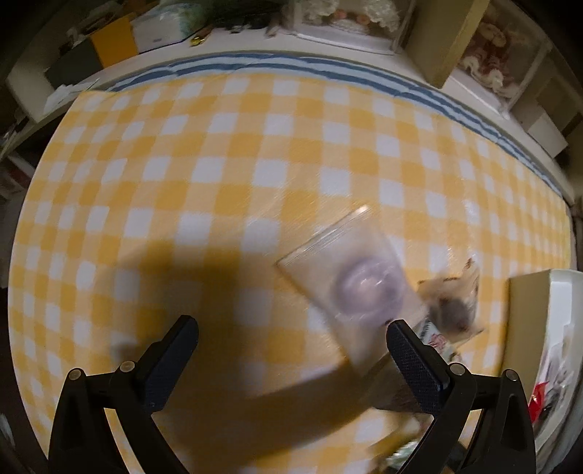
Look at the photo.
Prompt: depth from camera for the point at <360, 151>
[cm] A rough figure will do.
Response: 16 centimeters

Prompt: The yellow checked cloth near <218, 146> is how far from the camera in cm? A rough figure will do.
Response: 16 centimeters

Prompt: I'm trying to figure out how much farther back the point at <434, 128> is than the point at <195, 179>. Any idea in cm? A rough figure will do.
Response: 2 centimeters

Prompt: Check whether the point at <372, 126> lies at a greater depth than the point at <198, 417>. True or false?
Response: True

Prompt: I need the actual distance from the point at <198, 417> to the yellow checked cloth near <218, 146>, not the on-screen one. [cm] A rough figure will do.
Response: 20 centimeters

